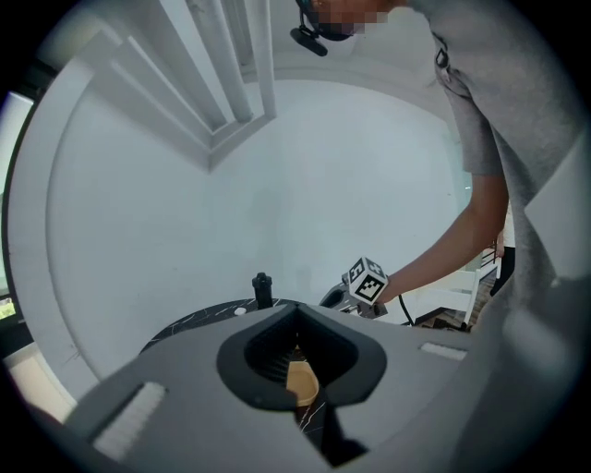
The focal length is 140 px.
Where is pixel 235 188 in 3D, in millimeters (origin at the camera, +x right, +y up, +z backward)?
(-428, 340, -939)

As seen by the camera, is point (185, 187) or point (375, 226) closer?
point (185, 187)

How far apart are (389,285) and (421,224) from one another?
1.145 metres

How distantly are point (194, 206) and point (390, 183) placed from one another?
55.98 inches

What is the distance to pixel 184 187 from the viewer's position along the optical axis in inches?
26.19

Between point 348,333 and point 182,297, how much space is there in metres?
0.847

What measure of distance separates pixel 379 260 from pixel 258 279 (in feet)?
2.969

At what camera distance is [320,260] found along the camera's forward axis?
0.971m

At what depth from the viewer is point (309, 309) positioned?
0.096m

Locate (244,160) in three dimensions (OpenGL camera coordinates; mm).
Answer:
(-368, 560, -927)

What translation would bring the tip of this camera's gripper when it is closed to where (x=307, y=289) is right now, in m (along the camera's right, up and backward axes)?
(0.089, -0.346, -0.876)

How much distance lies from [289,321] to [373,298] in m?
0.256

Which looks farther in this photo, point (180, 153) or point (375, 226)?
point (375, 226)

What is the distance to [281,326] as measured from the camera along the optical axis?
8.0 centimetres

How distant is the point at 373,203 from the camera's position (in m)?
0.943

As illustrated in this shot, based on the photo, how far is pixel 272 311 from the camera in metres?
0.092

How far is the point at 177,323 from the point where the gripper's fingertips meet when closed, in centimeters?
76.1

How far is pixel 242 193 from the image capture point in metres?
0.941

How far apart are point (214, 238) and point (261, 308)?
0.653 metres

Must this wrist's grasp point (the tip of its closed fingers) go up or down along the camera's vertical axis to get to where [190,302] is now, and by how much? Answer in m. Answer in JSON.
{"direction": "down", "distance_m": 0.322}

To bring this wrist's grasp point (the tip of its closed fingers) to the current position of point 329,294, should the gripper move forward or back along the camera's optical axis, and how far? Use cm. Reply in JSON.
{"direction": "forward", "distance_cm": 26.8}

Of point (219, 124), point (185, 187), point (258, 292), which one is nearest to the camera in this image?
point (258, 292)

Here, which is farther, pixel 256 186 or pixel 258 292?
pixel 256 186

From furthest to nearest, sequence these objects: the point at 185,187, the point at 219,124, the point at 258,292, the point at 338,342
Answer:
the point at 219,124, the point at 185,187, the point at 258,292, the point at 338,342

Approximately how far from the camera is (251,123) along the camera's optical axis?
2.975 feet

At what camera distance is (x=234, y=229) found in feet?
3.129

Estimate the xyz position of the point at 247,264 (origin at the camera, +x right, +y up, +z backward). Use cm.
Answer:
(-33.5, -20.8, -95.6)
